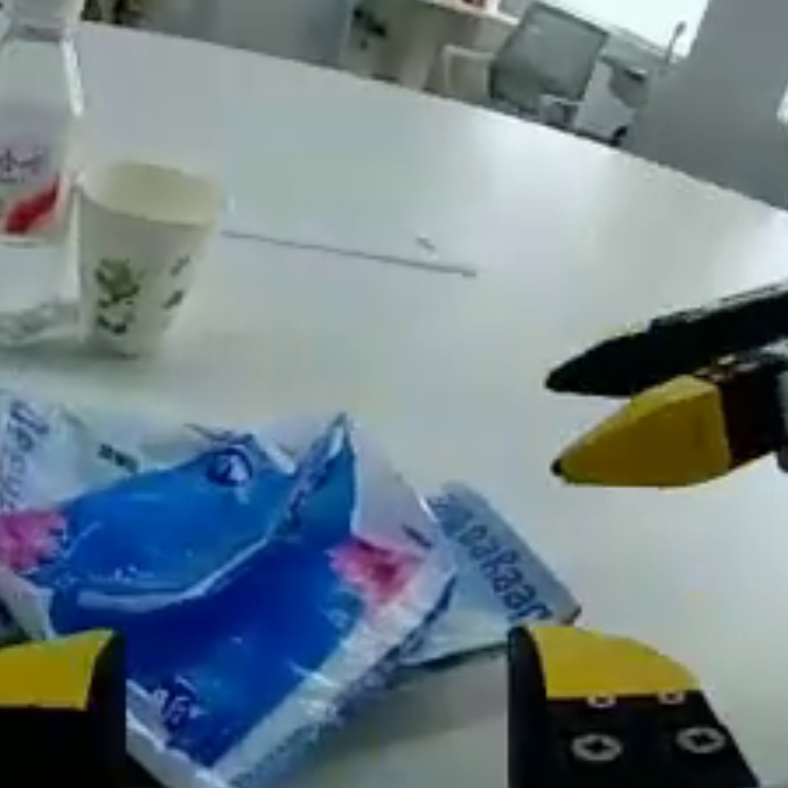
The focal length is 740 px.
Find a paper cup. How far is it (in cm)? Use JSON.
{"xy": [120, 264], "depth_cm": 33.2}
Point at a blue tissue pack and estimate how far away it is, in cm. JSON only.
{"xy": [267, 565], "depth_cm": 20.9}
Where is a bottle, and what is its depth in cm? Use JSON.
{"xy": [19, 152], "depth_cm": 28.8}
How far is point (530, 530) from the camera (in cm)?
33.6
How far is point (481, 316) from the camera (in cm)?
51.2
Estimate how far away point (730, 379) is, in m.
0.168
